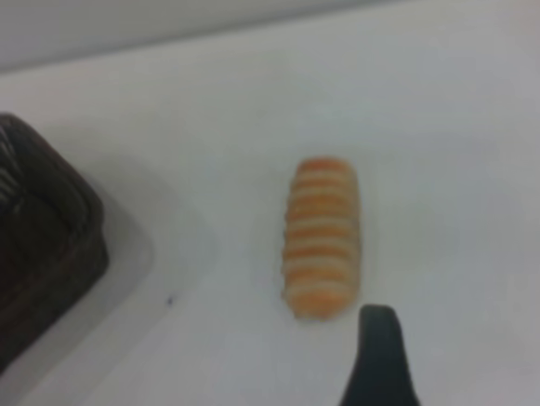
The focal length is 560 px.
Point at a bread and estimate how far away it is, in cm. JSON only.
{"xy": [322, 248], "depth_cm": 44.3}
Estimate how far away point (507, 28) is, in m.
0.57
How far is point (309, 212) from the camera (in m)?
0.46
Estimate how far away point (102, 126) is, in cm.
62.8
